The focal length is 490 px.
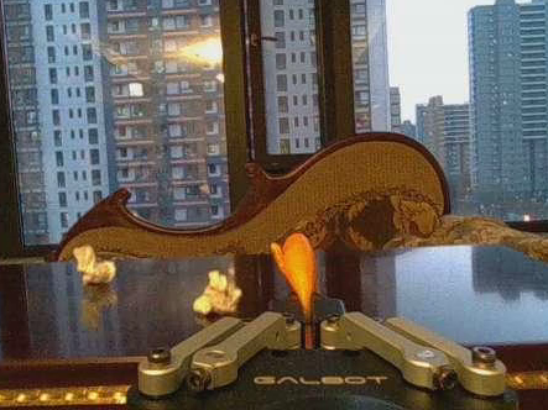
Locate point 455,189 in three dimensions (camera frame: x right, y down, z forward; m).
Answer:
(0.899, -0.078, 2.374)

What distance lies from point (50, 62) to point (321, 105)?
1.362m

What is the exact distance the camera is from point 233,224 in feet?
6.011

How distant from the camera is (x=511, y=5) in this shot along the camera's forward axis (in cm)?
227.8

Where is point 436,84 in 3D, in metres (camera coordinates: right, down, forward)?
(0.790, -0.591, 2.331)

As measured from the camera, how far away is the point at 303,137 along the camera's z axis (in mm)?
2371

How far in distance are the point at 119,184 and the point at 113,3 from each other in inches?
35.32

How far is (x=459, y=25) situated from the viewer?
7.546ft

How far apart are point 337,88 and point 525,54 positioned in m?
0.923

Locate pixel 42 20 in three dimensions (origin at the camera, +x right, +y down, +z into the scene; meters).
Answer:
(-1.142, -0.915, 2.362)

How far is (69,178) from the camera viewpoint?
2454 mm

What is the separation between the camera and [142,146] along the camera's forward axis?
2.435 meters

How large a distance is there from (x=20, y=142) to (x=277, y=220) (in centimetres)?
148.8

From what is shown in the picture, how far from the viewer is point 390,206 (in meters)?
1.571

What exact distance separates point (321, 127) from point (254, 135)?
331mm

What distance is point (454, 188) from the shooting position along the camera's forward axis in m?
2.374

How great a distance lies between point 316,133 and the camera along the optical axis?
2.369m

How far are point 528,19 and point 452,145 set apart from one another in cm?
70.2
